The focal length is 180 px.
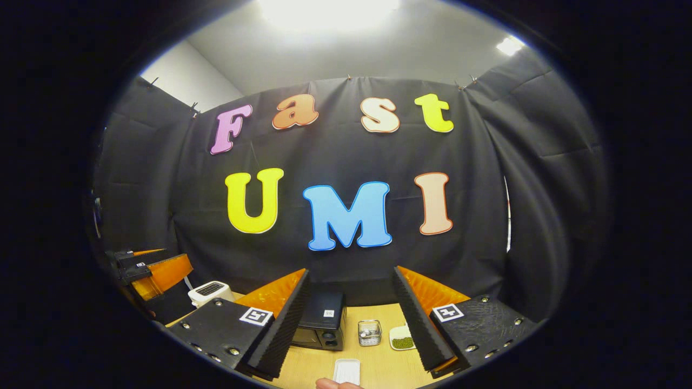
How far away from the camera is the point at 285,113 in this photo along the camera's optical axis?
0.69m

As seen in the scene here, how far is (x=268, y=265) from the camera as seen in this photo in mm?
634

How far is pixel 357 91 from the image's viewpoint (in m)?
0.71

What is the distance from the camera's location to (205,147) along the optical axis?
689mm

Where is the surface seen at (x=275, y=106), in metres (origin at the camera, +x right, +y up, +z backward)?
(-0.359, 0.525, -0.702)

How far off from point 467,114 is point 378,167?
2.094 ft

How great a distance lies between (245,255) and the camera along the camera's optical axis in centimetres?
64.0

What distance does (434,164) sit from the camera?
0.65m

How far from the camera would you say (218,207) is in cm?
66.1

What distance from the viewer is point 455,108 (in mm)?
672

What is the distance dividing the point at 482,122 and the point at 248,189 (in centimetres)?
119.3

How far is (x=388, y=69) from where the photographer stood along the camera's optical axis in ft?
3.34

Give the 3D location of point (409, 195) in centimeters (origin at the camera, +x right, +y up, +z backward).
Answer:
(24.2, 1.0, -64.2)

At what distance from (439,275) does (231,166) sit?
1106 millimetres

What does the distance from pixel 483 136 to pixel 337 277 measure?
1.00 meters

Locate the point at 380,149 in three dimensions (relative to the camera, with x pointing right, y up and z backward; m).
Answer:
(0.133, 0.219, -0.662)

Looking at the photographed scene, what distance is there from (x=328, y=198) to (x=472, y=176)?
63.6 centimetres

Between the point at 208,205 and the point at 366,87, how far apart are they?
104.6 cm
